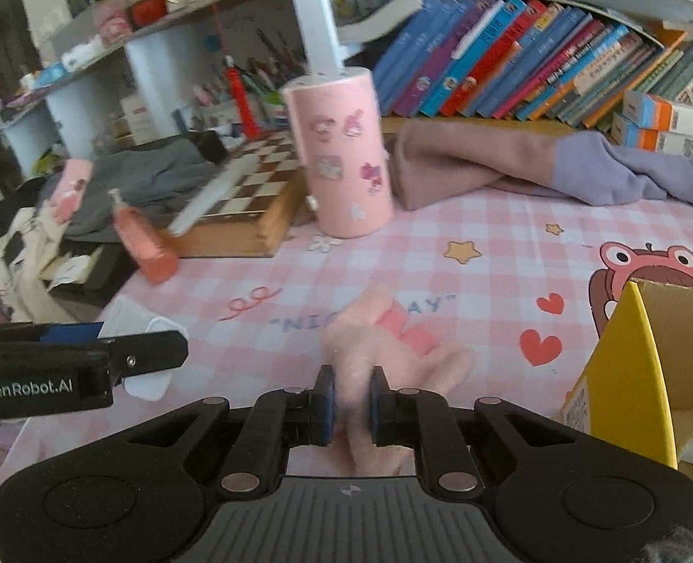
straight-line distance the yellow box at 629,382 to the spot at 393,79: 50.5 centimetres
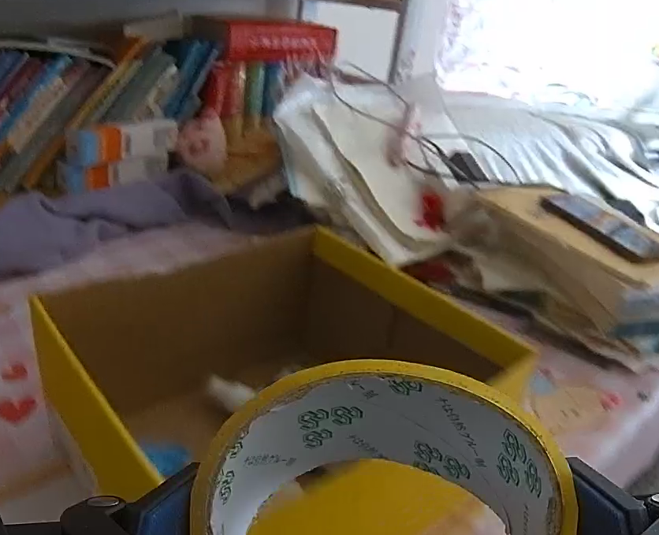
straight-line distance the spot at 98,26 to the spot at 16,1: 13.6 centimetres
